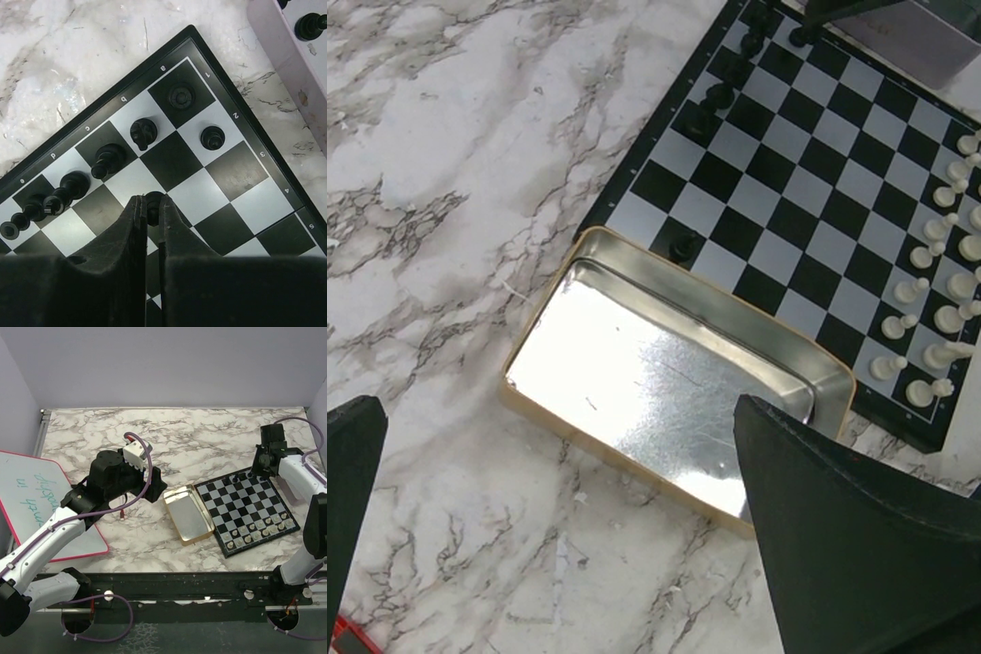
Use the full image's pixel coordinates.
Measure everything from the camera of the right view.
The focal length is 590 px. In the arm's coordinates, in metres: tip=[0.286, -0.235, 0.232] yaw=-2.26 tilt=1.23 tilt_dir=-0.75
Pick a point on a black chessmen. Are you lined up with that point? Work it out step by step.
Black chessmen: at (727, 83)
Spot straight below the gripper: (509, 489)
Error right in the picture ≈ 0.149 m
Error up in the picture ≈ 0.296 m
Picture right, in the arm's axes = (cos(yaw), sin(yaw)) = (cos(-2.26), sin(-2.26)) = (-0.636, -0.772)
Picture up, in the arm's axes = (-sin(yaw), cos(yaw)) = (0.772, -0.636)
Move = error right × picture right + error up × picture up = 0.149 × (-0.636, -0.772) + 0.296 × (0.772, -0.636) = (0.134, -0.303) m
Goal = tip + move = (0.286, -0.235) + (0.134, -0.303) = (0.420, -0.538) m
Length of the move = √(0.134² + (-0.303)²) = 0.331 m
Lined up (within 0.02 m)? 0.331 ≥ 0.02, so no
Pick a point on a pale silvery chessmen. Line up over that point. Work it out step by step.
Pale silvery chessmen: at (973, 248)
Spot straight below the gripper: (509, 489)
Error right in the picture ≈ 0.335 m
Error up in the picture ≈ 0.175 m
Picture right, in the arm's axes = (cos(yaw), sin(yaw)) = (cos(-2.26), sin(-2.26)) = (-0.636, -0.772)
Picture up, in the arm's axes = (-sin(yaw), cos(yaw)) = (0.772, -0.636)
Move = error right × picture right + error up × picture up = 0.335 × (-0.636, -0.772) + 0.175 × (0.772, -0.636) = (-0.078, -0.370) m
Goal = tip + move = (0.286, -0.235) + (-0.078, -0.370) = (0.208, -0.605) m
Length of the move = √((-0.078)² + (-0.370)²) = 0.378 m
Lined up to begin with (within 0.02 m)? 0.378 ≥ 0.02, so no
